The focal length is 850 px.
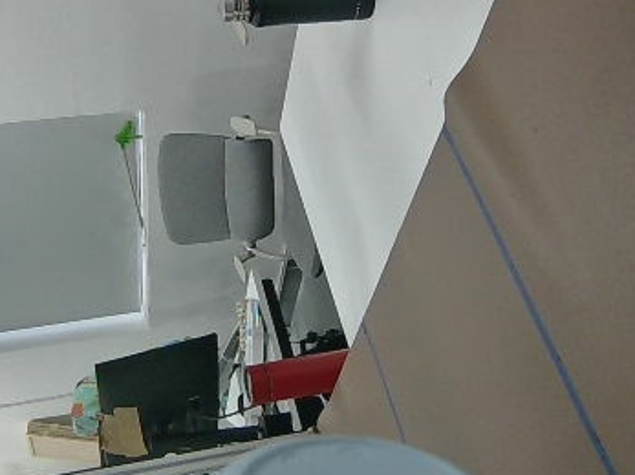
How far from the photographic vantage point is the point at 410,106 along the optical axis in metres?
1.170

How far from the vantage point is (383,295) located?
1.081 metres

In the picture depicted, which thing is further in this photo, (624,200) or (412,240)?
(412,240)

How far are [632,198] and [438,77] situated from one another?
0.522 metres

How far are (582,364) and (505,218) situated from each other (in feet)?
0.477

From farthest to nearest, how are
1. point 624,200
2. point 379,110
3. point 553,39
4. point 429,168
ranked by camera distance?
point 379,110 > point 429,168 > point 553,39 > point 624,200

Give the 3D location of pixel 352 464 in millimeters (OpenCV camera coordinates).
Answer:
(8, 54, 207)

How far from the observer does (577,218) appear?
653 mm

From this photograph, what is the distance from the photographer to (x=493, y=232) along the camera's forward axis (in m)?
0.783

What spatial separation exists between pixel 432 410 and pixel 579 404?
302mm

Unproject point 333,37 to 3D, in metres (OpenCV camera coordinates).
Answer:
(0.028, -0.341, 1.428)

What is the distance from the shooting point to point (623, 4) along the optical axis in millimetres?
564

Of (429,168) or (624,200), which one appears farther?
(429,168)

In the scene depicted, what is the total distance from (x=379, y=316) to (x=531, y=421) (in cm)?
36.1

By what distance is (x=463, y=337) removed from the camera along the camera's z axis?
2.871ft

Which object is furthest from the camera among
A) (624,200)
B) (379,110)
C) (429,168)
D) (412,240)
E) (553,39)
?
(379,110)

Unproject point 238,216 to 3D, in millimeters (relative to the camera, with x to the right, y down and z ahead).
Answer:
(-293, -78, 3133)

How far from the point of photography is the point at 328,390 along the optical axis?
139.9 cm

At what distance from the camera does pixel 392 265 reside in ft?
3.384

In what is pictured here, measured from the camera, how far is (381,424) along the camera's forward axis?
3.790 ft

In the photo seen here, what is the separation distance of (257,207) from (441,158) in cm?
227.8

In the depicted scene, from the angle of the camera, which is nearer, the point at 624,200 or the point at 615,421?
the point at 624,200

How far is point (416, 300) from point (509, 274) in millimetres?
222
